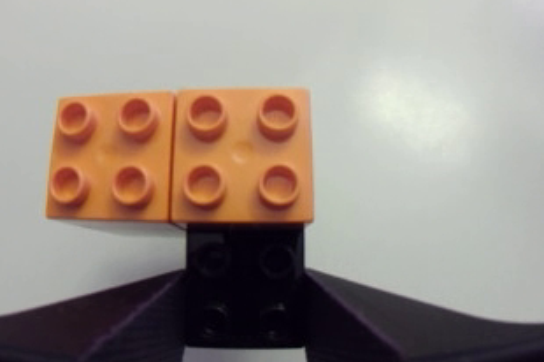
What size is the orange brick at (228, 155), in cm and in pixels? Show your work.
Actual size ≈ 3.1 cm
Opposite edges: (174, 155), (311, 155)
Size in pixels = 311 − 174 = 137 px
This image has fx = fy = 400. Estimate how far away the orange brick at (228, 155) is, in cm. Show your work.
Distance = focal length × actual size / size in pixels = 400 × 3.1 / 137 = 9.1 cm
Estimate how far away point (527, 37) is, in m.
0.205
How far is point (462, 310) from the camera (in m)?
0.151
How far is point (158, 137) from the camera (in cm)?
9.0
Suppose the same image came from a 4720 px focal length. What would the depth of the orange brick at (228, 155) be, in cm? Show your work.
Distance = focal length × actual size / size in pixels = 4720 × 3.1 / 137 = 106.8 cm
